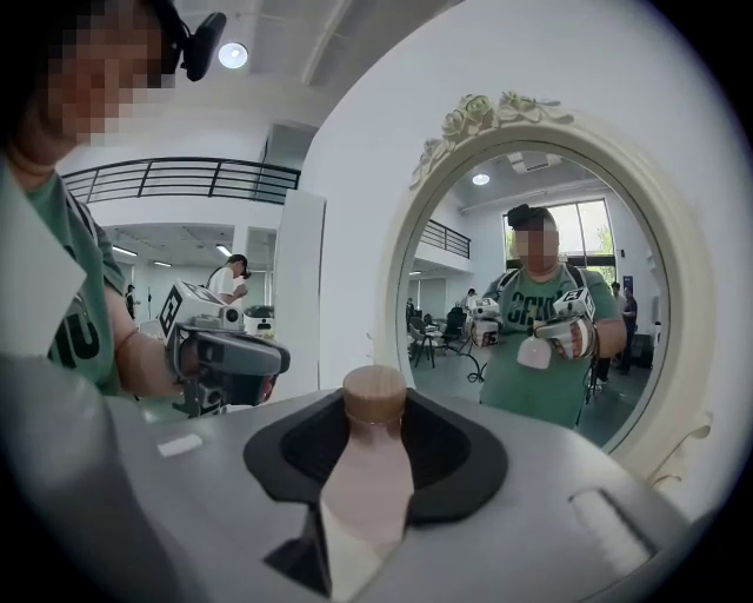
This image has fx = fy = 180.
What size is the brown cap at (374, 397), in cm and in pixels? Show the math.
True size ≈ 3.4 cm
Endpoints: (374, 365), (374, 423)
Apparent size = 423 - 365 = 58 px
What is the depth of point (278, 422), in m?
0.061
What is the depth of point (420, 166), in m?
0.271
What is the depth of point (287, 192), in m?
0.843
